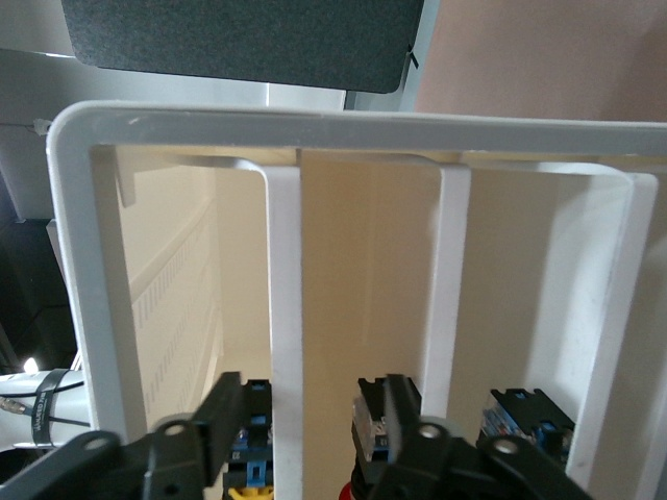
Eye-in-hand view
the spot at [73, 372]-the spot at [338, 327] closer to camera: the spot at [338, 327]
the spot at [286, 143] or the spot at [575, 200] in front: the spot at [286, 143]
the spot at [430, 107] z distance from camera: 553 mm
the spot at [92, 388] or the spot at [548, 114] farther away: the spot at [548, 114]
range the spot at [430, 107] to the spot at [575, 200]: 416 mm
Distance (the spot at [548, 114], the spot at [338, 327]): 253 mm
Euclidean the spot at [92, 388]–the spot at [73, 372]: 595 mm
